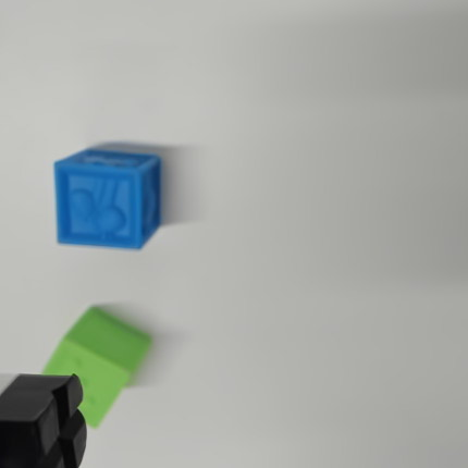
The estimated depth of the blue cube seen at (107, 197) from the camera is 36 cm.
The blue cube seen at (107, 197) is roughly 7 cm across.
The image puts the green cube seen at (100, 361) at a depth of 39 cm.
